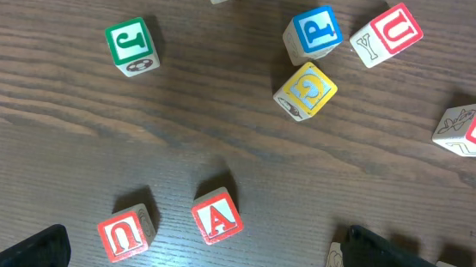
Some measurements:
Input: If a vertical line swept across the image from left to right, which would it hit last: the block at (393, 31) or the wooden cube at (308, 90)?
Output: the block
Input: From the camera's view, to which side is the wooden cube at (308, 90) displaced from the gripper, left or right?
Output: right
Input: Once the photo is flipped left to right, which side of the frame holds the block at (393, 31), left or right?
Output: left
